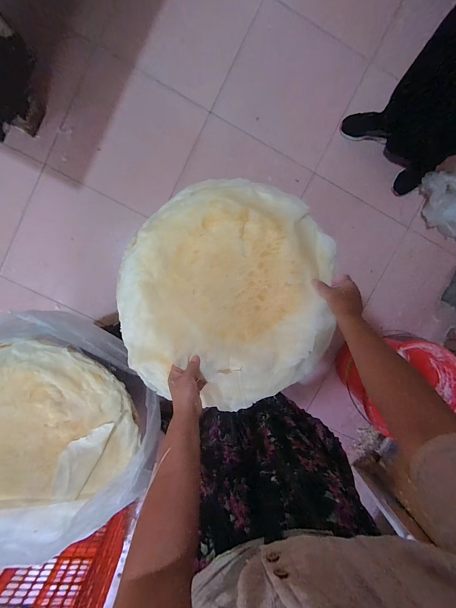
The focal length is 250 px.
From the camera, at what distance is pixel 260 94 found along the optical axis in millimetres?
1018

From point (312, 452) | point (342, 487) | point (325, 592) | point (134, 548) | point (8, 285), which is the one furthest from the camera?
point (8, 285)

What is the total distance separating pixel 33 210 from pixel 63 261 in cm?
22.5

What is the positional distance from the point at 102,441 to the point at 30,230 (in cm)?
94.1

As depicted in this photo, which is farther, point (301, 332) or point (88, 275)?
point (88, 275)

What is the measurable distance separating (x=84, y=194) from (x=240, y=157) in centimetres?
66.8

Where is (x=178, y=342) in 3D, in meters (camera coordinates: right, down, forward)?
(-0.115, 0.088, 0.575)

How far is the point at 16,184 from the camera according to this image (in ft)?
4.138

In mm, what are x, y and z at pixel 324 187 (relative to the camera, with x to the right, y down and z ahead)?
(426, -513, 1097)

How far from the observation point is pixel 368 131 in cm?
102.9

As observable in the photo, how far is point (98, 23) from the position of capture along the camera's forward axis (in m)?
0.875

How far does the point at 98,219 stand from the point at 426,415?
3.906 ft

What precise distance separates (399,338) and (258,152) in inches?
40.13

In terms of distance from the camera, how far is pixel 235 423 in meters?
0.860

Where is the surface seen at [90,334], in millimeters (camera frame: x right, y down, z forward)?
(-370, 82, 669)

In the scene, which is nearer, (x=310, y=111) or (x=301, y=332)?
(x=301, y=332)

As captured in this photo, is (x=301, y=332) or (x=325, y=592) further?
(x=301, y=332)

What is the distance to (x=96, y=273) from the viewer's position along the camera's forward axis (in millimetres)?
1091

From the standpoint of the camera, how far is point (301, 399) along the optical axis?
1.183 meters

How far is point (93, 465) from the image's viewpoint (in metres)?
0.617

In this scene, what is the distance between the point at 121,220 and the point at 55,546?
1.029 meters

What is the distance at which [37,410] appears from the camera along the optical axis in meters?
0.600

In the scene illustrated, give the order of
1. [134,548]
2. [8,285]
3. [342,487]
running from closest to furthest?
[134,548], [342,487], [8,285]
